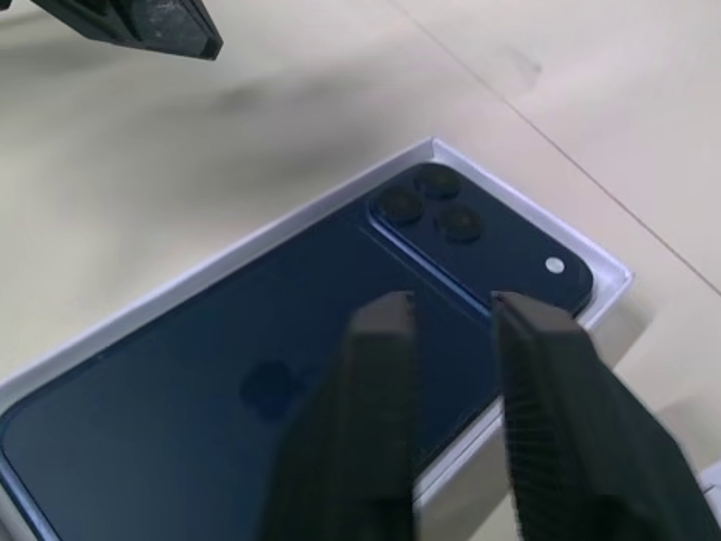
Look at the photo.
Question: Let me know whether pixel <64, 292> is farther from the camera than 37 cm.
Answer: no

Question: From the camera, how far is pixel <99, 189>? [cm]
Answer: 22.9 cm

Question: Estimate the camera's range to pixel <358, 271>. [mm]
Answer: 193 mm

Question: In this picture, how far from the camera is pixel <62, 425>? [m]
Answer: 0.149 m

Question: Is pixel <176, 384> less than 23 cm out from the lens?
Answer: yes

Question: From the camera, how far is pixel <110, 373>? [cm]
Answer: 16.0 cm

